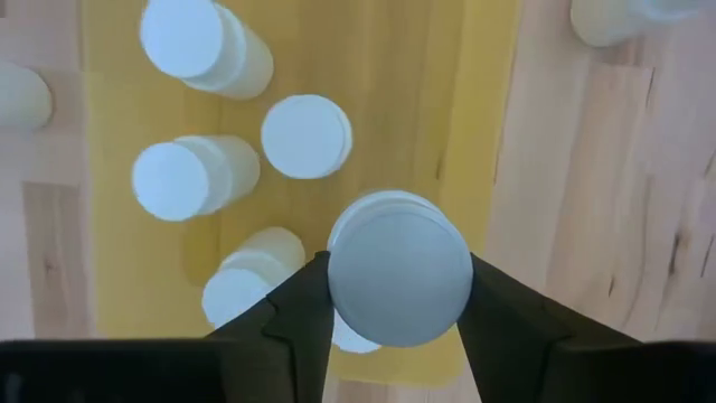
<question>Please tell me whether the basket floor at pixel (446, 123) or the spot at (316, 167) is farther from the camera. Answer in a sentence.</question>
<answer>In terms of distance to the camera, between the basket floor at pixel (446, 123) and the spot at (316, 167) the larger belongs to the basket floor at pixel (446, 123).</answer>
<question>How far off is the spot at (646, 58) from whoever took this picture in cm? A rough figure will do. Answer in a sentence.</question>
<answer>The spot at (646, 58) has a depth from the camera of 21 cm.</answer>
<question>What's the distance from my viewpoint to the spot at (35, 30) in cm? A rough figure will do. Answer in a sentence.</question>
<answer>In camera coordinates, the spot at (35, 30) has a depth of 22 cm.</answer>
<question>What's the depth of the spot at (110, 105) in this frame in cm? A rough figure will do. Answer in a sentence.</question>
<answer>The image puts the spot at (110, 105) at a depth of 23 cm.</answer>
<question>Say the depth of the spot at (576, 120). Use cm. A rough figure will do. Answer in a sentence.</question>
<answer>The spot at (576, 120) lies at roughly 22 cm from the camera.</answer>
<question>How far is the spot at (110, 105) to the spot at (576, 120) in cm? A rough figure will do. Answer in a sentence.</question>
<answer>A string stretched from the spot at (110, 105) to the spot at (576, 120) would measure 29 cm.</answer>
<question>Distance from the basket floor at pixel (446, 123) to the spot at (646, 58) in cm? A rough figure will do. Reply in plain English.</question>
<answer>Straight-line distance, the spot at (646, 58) to the basket floor at pixel (446, 123): 12 cm.</answer>
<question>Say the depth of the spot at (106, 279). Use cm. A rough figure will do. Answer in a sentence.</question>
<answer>The camera is separated from the spot at (106, 279) by 25 cm.</answer>
